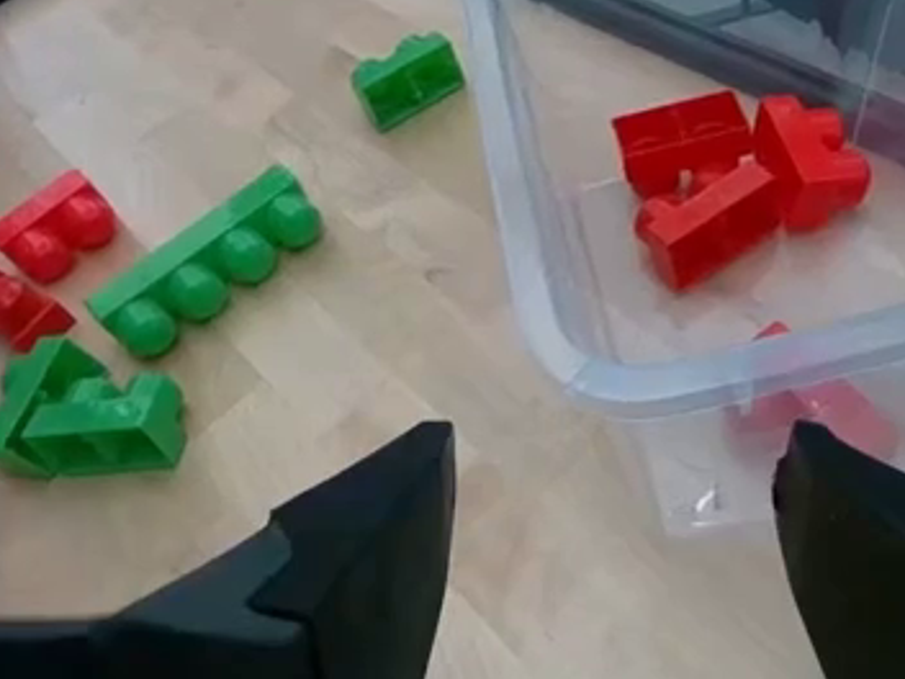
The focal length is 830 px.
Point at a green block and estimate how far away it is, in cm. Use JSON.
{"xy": [170, 289], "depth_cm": 42.9}
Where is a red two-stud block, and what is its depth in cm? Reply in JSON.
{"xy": [824, 173], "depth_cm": 37.7}
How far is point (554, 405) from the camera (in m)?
0.369
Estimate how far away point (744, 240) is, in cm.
39.3
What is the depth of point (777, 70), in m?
0.443
